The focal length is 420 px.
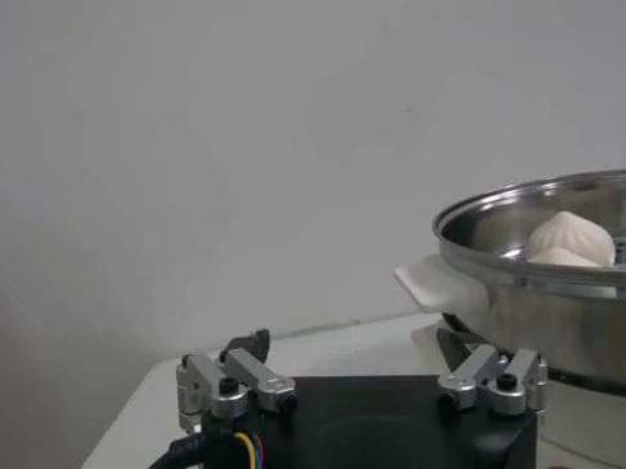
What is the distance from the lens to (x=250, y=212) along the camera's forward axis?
66.2cm

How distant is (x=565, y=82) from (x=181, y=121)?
1.903ft

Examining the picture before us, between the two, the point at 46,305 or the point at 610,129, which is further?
the point at 46,305

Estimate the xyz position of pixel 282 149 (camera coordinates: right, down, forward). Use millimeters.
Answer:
(-45, -128, 638)

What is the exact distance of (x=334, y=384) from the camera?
0.174 m

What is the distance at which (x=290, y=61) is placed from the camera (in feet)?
1.994

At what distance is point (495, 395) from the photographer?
14.8 centimetres

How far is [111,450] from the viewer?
1.606ft

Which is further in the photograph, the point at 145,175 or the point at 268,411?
the point at 145,175

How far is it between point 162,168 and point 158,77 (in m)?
0.131

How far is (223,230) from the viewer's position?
26.31 inches

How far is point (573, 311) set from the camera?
0.732 feet

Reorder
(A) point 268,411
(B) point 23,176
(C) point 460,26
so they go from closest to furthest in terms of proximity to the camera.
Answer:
(A) point 268,411 → (C) point 460,26 → (B) point 23,176

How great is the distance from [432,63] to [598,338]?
1.634ft

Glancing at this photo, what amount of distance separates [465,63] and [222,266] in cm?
48.7

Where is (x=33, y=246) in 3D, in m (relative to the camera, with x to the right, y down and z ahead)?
(-0.437, 0.019, 0.672)

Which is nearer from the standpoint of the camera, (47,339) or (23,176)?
(23,176)

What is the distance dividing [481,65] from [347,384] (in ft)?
1.924

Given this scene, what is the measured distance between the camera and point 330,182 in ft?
2.137

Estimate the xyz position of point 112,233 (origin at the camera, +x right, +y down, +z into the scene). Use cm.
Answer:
(-31.2, -0.1, 66.7)

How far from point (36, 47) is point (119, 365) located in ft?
1.647

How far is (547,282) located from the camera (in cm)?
22.9

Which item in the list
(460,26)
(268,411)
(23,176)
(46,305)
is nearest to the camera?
(268,411)
